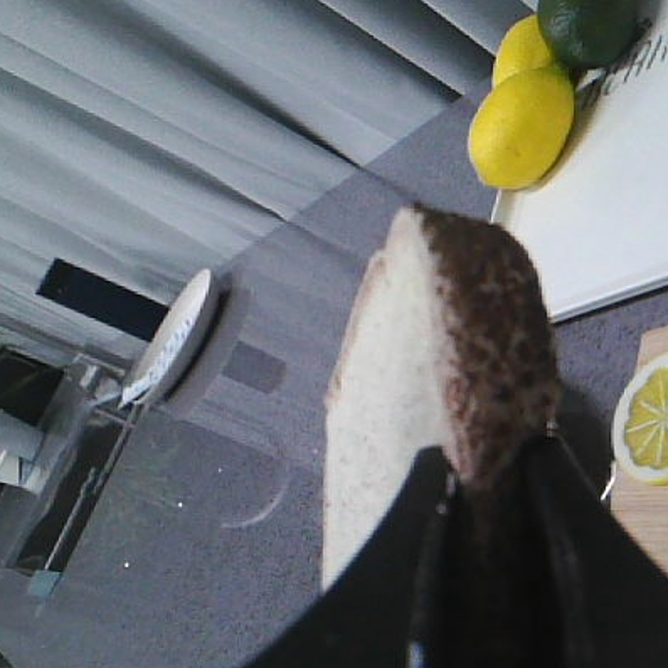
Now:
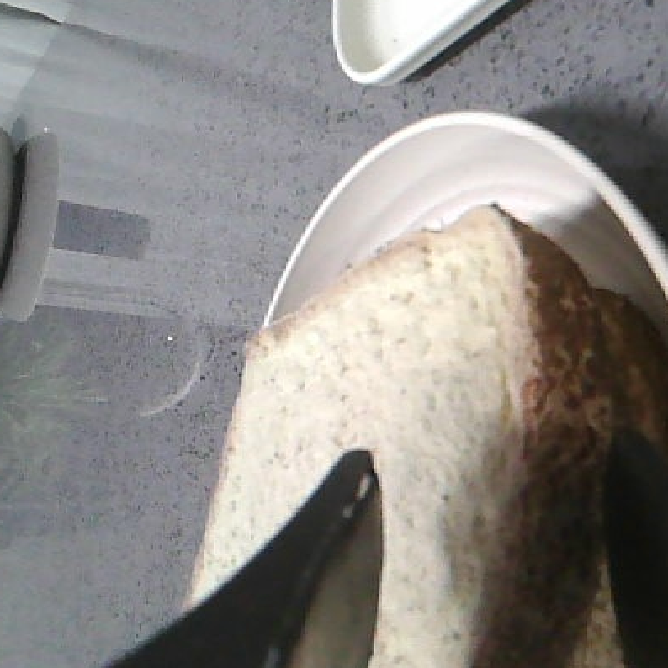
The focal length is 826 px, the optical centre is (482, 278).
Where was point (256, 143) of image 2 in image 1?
hidden
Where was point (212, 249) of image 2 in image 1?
hidden
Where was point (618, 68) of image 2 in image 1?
[577, 370]
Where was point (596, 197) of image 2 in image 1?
hidden
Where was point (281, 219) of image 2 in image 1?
hidden
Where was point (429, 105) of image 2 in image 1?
hidden
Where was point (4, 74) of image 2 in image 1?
[229, 240]
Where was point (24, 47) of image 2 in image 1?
[252, 228]
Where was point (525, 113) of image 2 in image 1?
hidden
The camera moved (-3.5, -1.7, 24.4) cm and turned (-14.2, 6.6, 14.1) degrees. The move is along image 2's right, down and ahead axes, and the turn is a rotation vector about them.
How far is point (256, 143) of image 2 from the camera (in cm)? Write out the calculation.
Match in image 1: hidden, so can't triangulate
Estimated depth ≈ 36.3 cm
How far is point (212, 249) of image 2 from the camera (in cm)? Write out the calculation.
Match in image 1: hidden, so can't triangulate
Estimated depth ≈ 38.0 cm
